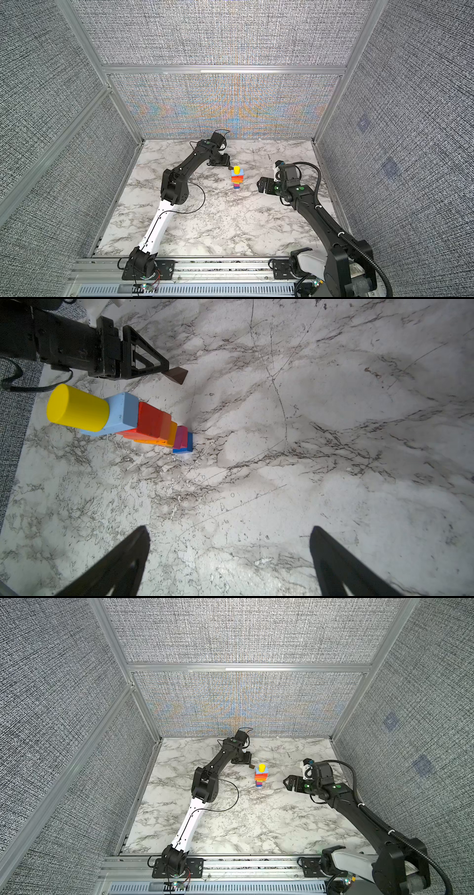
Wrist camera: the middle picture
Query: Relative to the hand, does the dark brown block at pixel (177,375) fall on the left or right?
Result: Left, I think.
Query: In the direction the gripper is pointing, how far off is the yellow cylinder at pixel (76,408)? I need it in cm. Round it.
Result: 7 centimetres from the fingertips.
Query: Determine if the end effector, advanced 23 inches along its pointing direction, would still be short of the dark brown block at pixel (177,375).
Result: No
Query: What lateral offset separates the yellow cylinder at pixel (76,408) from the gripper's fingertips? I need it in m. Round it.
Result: It comes to 0.12 metres left.
